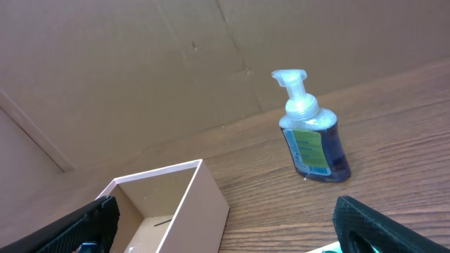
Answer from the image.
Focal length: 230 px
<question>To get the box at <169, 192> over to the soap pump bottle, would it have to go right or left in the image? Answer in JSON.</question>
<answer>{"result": "right"}</answer>
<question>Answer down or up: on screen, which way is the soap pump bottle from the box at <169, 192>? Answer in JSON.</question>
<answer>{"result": "up"}</answer>
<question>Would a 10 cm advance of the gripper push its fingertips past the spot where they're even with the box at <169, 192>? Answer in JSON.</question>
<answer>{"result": false}</answer>
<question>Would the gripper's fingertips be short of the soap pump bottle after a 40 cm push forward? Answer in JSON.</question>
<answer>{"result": false}</answer>
